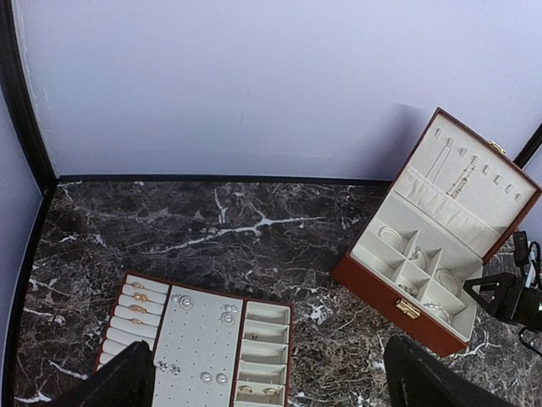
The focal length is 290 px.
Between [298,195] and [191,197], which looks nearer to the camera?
[191,197]

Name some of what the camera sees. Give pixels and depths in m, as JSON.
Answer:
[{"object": "flat brown tray", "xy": [199, 335], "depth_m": 0.297}]

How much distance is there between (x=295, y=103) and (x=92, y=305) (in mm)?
407

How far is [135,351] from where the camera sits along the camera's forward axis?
81 mm

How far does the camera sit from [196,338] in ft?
0.960

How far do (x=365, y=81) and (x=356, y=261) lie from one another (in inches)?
10.93

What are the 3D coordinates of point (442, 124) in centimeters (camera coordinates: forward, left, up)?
(40.1, -29.1, 13.1)

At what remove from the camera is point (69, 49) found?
11.56 inches

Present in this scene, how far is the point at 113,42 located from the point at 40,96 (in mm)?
150

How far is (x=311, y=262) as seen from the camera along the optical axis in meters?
0.419

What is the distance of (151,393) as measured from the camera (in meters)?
0.086

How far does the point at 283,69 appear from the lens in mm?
384

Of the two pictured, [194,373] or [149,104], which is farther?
[149,104]

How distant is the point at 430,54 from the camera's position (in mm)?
386

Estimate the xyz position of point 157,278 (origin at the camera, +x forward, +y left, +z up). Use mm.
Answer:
(331, 129, -90)

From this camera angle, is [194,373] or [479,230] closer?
[194,373]

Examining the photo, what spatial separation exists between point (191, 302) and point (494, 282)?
439mm

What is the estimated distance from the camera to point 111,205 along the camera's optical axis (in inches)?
16.17
